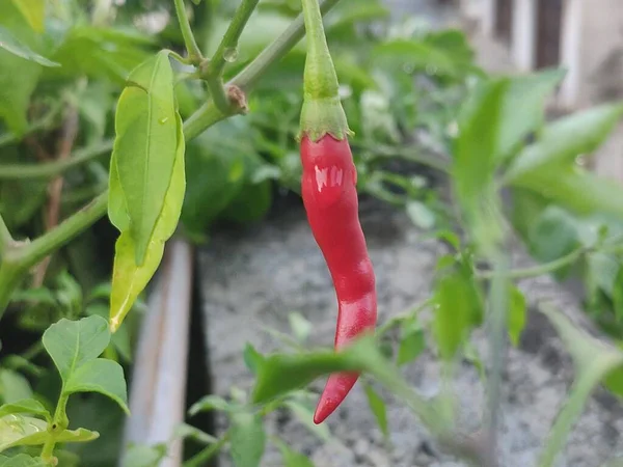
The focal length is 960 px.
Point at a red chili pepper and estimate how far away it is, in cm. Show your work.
Position in the image: (339, 248)
Edge pixels: (328, 136), (343, 400)
Apparent size = √((343 − 328)² + (400 − 136)²) = 264 px
Physical size ≈ 4.9 cm
Depth = focal length × physical size / apparent size = 960 × 4.9 / 264 = 17.8 cm
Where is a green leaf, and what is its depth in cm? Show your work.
Position in the image: (125, 244)
Edge pixels: (110, 327), (181, 121)
Apparent size = √((181 − 110)² + (327 − 121)²) = 218 px
Physical size ≈ 3.8 cm
Depth = focal length × physical size / apparent size = 960 × 3.8 / 218 = 16.7 cm
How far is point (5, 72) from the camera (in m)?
0.23
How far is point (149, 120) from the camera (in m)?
0.16
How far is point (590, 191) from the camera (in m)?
0.19
